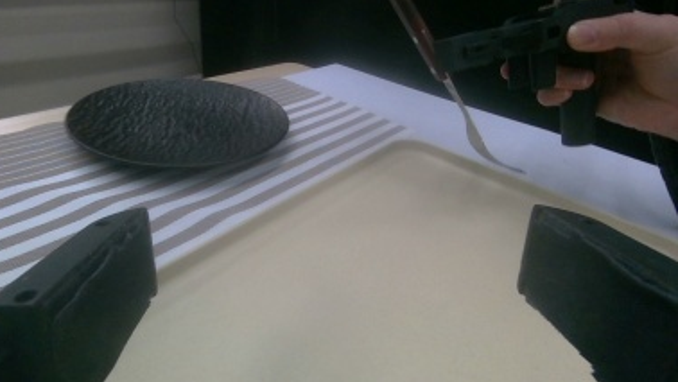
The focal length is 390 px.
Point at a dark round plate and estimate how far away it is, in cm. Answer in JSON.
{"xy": [182, 122], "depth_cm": 40.1}
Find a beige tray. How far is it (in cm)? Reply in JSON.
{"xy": [348, 309], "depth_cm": 23.1}
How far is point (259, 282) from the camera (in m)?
0.240
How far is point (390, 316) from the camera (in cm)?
22.9
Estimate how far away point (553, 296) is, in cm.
8.1
